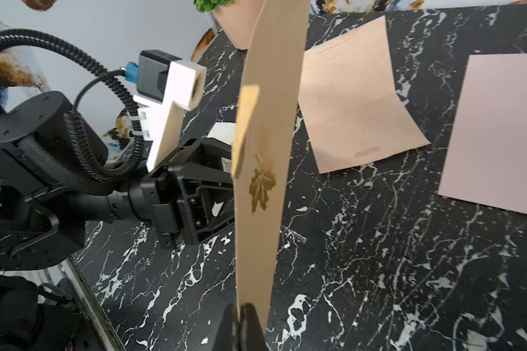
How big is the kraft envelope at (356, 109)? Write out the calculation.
Actual size ≈ 17.5 cm
Edge pixels: (332, 39), (375, 160)
Size in the image = √((375 − 332)² + (160 − 39)²) = 128 px
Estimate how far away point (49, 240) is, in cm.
21.5
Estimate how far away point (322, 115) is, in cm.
40.9
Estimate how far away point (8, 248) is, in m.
0.207
